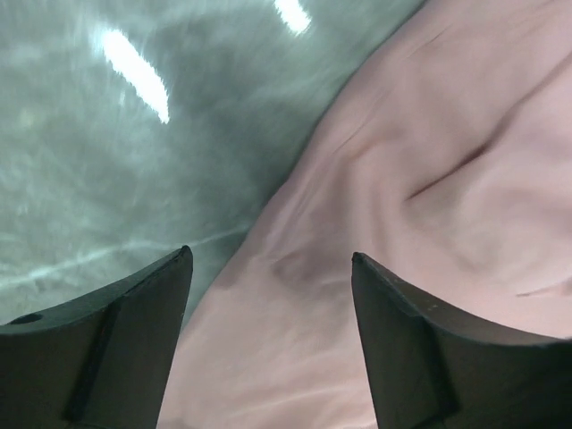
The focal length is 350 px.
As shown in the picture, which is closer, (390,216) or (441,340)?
(441,340)

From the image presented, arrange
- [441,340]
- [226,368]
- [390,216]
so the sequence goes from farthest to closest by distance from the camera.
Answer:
1. [226,368]
2. [390,216]
3. [441,340]

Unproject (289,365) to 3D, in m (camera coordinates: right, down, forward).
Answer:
(0.003, 0.105, 0.246)

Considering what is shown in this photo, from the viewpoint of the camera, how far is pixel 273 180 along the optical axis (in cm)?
17.8

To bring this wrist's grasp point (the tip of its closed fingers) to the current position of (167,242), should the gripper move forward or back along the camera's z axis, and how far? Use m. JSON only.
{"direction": "forward", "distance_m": 0.040}

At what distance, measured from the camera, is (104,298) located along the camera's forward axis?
0.295ft

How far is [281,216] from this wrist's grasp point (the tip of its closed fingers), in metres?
0.043

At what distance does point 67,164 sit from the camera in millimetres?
163

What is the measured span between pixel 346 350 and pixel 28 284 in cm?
20.1

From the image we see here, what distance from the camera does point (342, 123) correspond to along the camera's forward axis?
0.553 feet

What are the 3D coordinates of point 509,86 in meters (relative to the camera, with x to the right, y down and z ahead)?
(0.110, -0.064, 0.169)

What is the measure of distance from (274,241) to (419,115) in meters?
0.099

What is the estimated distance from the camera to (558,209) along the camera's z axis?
206 millimetres

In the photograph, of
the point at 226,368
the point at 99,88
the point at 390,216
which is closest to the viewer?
the point at 99,88

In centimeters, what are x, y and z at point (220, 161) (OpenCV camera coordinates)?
(-3.1, -2.7, 17.1)

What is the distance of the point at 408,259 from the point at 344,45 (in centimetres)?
12.8

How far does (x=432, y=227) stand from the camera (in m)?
0.203

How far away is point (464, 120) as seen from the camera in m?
0.174

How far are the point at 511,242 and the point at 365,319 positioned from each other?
146 millimetres

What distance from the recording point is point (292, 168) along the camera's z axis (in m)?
0.176

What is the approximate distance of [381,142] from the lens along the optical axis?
175 millimetres

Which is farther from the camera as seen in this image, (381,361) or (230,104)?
(230,104)

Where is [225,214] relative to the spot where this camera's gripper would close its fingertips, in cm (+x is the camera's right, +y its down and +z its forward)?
(-2.5, -1.9, 3.5)

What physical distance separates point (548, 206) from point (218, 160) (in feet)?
0.633

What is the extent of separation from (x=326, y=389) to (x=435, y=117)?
0.674ft

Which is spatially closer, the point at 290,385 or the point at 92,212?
the point at 92,212

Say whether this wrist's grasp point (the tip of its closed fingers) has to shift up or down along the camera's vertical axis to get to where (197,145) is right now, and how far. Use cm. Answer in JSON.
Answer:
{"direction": "up", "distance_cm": 5.2}
